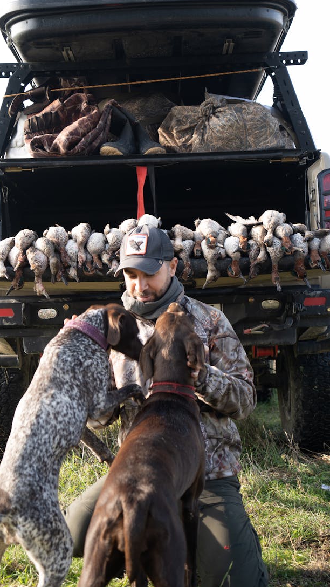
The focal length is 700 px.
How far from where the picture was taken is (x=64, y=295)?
421 cm

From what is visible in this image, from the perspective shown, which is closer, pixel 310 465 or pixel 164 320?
pixel 164 320

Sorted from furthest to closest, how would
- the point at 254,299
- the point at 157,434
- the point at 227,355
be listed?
the point at 254,299
the point at 227,355
the point at 157,434

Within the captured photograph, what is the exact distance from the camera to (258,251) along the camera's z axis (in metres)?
3.95

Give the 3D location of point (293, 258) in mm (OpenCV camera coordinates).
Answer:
(722, -199, 3948)

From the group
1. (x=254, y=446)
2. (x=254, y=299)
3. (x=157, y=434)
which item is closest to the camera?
(x=157, y=434)

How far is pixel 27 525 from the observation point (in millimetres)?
2614

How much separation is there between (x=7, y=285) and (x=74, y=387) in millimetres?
1294

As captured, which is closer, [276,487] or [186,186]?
[276,487]

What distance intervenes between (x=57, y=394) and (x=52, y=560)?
0.64 meters

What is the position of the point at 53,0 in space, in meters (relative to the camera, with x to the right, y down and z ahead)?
(-0.73, -1.92, 4.52)

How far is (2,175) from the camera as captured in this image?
4.51 meters

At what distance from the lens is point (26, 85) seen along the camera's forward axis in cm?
515

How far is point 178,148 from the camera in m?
4.95

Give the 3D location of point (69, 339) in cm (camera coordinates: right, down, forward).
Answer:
(-44, 21, 320)

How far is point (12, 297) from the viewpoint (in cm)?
423

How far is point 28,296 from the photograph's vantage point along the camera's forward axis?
4.20 m

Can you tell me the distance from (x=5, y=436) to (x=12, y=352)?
714mm

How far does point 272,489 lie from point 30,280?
6.36 feet

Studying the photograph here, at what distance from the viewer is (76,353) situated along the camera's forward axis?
311 cm

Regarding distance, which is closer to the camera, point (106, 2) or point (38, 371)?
point (38, 371)

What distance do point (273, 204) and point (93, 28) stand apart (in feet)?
6.13

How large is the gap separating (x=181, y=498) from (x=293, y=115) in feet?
9.34
